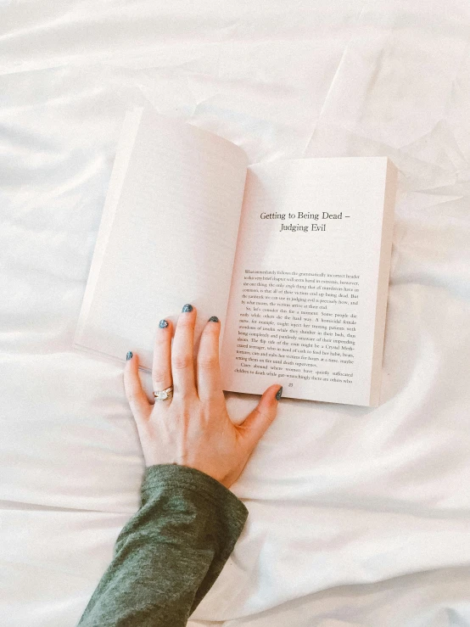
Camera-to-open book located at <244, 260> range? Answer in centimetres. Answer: 75.2cm.
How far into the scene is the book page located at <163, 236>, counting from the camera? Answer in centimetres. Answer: 72.6cm.
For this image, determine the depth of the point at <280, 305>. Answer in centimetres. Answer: 73.4cm.
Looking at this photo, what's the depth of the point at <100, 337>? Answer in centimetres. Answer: 73.0cm.
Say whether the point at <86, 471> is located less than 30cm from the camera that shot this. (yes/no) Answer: No.
